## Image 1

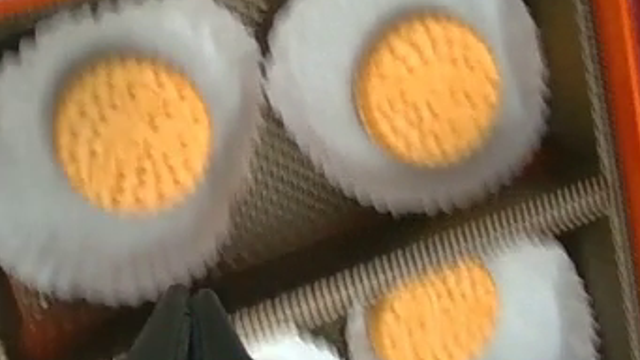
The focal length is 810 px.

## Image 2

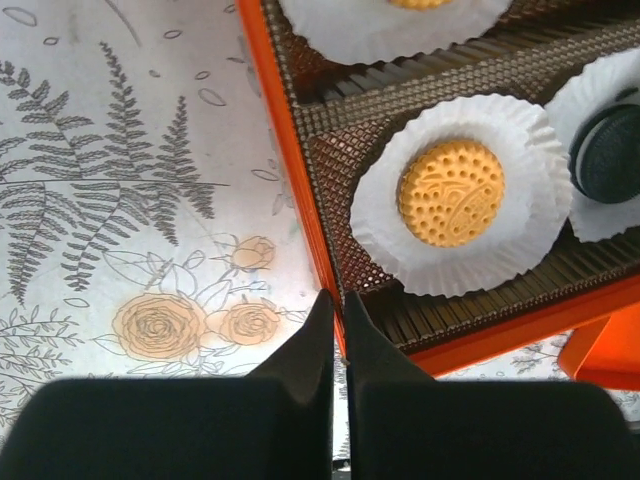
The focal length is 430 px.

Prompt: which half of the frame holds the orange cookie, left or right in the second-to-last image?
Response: Left.

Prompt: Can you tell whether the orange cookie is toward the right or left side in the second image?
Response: Right.

